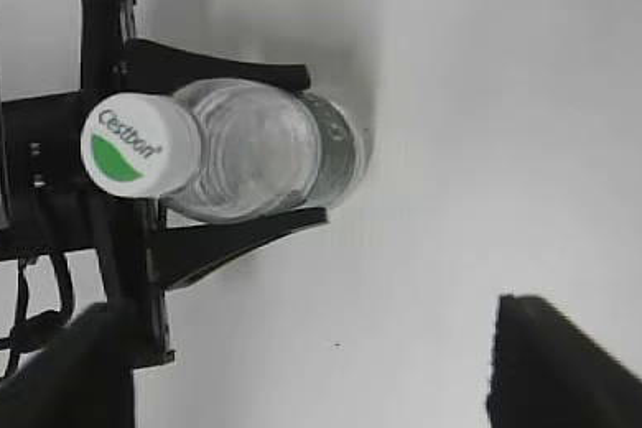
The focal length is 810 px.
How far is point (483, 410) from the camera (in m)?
0.40
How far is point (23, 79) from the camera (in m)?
0.46
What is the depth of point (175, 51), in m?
0.33
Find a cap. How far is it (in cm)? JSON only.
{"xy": [140, 139], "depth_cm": 24.3}
